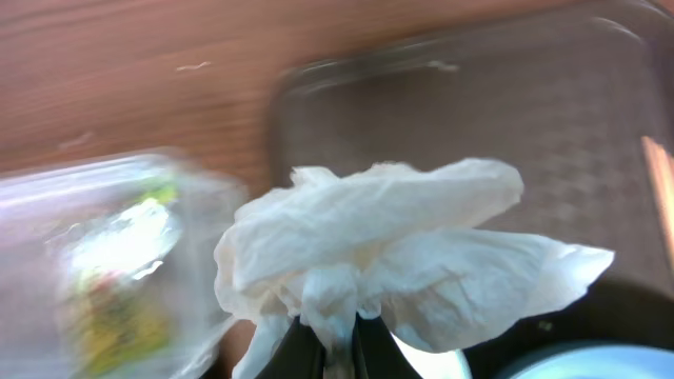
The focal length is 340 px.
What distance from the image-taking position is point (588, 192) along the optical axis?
24.3 centimetres

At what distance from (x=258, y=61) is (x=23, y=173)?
261mm

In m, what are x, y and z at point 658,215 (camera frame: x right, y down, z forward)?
(0.221, 0.017, 0.234)

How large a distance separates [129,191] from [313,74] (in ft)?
0.647

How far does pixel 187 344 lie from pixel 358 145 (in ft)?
0.723

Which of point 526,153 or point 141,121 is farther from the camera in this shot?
point 141,121

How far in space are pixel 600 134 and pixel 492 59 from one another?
3.70 inches

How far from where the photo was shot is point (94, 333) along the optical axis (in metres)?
0.305

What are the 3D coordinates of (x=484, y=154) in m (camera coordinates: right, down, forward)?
(0.109, -0.027, 0.256)

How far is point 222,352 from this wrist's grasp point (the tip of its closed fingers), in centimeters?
23.4

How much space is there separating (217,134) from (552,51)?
0.896ft

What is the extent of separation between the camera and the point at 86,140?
0.321 metres

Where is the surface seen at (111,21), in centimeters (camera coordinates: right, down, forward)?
(-21.7, -16.0, 32.2)

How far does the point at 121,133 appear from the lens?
0.315m

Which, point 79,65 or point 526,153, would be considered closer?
point 526,153

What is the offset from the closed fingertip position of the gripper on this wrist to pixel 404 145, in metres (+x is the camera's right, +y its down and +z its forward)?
(0.052, -0.068, 0.172)

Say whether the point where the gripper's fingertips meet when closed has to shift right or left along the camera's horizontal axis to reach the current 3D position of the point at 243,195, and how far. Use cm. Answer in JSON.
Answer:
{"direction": "left", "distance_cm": 8.0}

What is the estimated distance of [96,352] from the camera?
0.990 ft

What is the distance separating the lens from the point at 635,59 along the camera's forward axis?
240 millimetres

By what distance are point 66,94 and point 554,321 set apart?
1.529 feet

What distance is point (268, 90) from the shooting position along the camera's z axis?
291 millimetres

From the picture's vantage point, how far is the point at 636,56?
9.46 inches

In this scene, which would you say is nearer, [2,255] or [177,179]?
[177,179]

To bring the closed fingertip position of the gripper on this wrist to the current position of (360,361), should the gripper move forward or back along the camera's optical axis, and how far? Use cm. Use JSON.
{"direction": "back", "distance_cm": 3.5}

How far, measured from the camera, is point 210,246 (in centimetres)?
29.2
